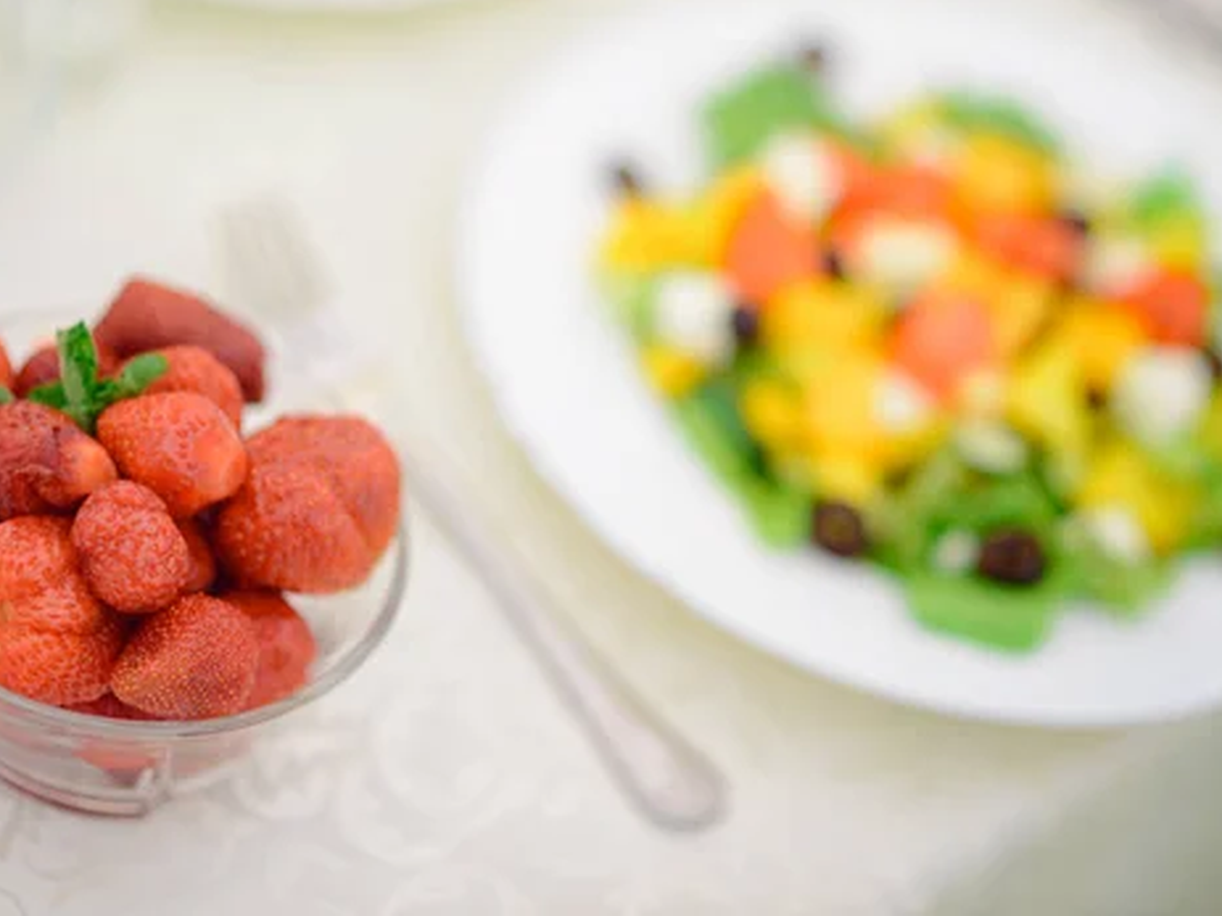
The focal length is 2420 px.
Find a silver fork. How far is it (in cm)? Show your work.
Location: (362, 384)
Endpoints: (225, 215), (700, 827)
Size in the image = sqrt((700 - 225)^2 + (827 - 215)^2) = 775 px
True size: about 17.7 cm
Distance from the camera = focal length * true size / size in the image = 2420 * 17.7 / 775 = 55.3 cm
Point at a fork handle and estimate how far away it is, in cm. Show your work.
Location: (579, 671)
Endpoints: (402, 450), (706, 824)
Size in the image = sqrt((706 - 402)^2 + (824 - 450)^2) = 482 px
True size: about 10.7 cm
Distance from the camera = focal length * true size / size in the image = 2420 * 10.7 / 482 = 53.7 cm
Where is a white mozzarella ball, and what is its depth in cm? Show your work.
Location: (1162, 392)
Endpoints: (1120, 423), (1207, 360)
Size in the image = sqrt((1207 - 1120)^2 + (423 - 360)^2) = 107 px
True size: about 2.7 cm
Distance from the camera = focal length * true size / size in the image = 2420 * 2.7 / 107 = 61.1 cm
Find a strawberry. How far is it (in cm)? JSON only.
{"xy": [38, 613], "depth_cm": 44.0}
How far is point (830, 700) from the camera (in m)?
0.560
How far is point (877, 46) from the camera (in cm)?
71.6
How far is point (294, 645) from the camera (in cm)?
47.1
